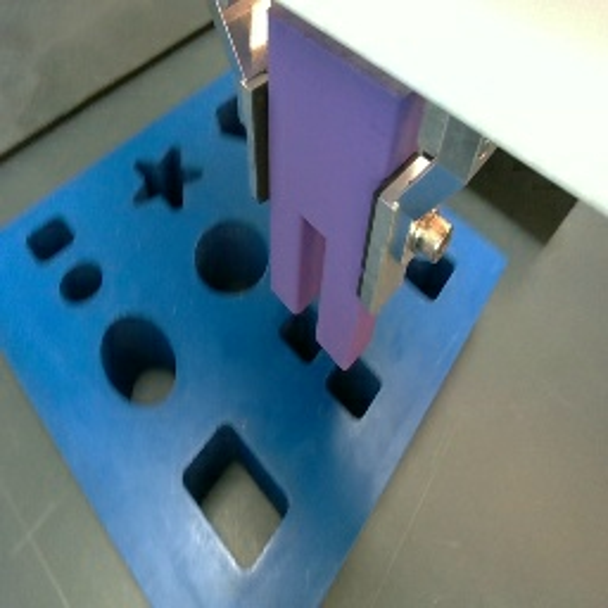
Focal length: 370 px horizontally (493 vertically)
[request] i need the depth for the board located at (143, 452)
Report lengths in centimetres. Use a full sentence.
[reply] Relative to the camera, the board located at (143, 452) sits at a depth of 16.9 centimetres.
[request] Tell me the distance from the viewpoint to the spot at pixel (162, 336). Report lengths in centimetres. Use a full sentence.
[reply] The camera sees the spot at pixel (162, 336) at a depth of 20.1 centimetres.
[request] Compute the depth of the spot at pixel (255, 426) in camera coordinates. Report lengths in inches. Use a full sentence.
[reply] In this image, the depth of the spot at pixel (255, 426) is roughly 7.0 inches.
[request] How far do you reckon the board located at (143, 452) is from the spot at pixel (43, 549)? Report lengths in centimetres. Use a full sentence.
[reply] The distance of the board located at (143, 452) from the spot at pixel (43, 549) is about 8.3 centimetres.
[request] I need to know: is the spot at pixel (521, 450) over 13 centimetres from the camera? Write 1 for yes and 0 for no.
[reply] 1
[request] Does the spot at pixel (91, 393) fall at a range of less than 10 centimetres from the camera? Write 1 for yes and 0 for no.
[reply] 0
